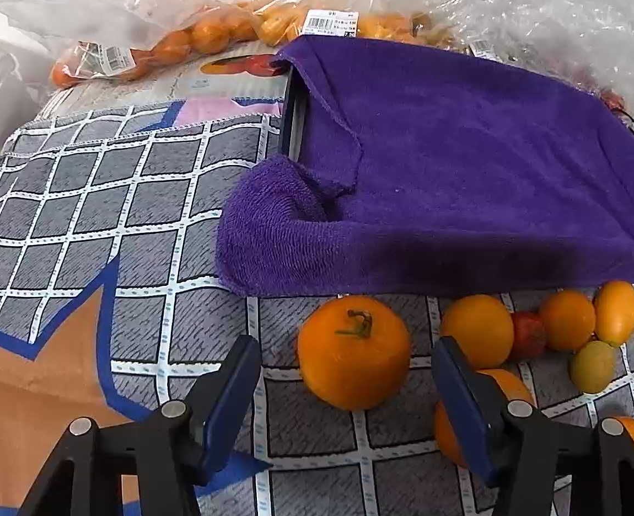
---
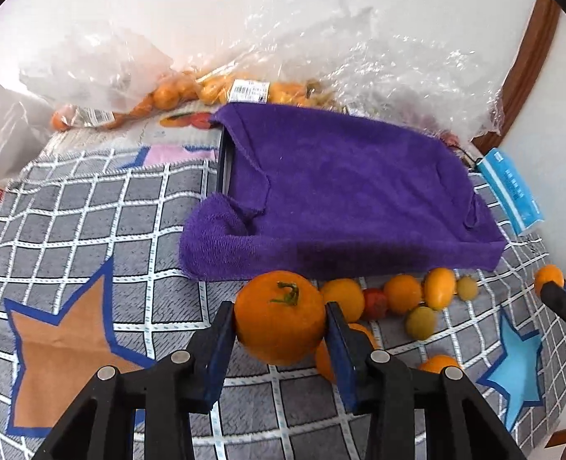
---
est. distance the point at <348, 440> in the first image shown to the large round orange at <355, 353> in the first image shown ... 4.2 centimetres
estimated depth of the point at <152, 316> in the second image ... 15.0 centimetres
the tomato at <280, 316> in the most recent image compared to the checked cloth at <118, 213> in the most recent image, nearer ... the tomato
